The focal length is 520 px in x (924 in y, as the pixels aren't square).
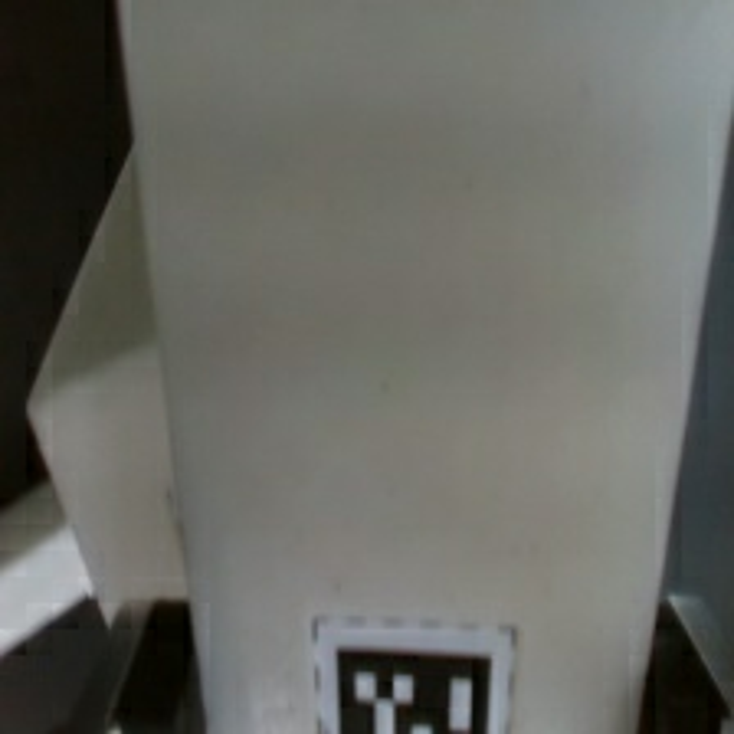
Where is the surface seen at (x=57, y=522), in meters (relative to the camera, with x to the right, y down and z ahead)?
(-0.138, 0.040, 0.228)

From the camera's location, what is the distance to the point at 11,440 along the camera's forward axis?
8.88 inches

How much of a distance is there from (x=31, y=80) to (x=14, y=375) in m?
0.072

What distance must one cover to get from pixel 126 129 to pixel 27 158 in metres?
0.037

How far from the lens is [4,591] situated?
226mm

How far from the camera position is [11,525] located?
0.226 metres

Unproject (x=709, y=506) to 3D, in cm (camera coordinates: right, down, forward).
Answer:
(20.7, 5.0, 31.9)

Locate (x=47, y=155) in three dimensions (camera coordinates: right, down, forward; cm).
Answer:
(-12.6, -4.5, 20.1)

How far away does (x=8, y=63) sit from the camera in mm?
190

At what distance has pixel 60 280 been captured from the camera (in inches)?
8.42

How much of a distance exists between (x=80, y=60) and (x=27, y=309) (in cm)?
6.4

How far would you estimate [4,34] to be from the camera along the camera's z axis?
18.7cm

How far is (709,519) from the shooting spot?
0.322 metres

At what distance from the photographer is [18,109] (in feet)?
0.638

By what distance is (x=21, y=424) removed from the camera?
0.225 m
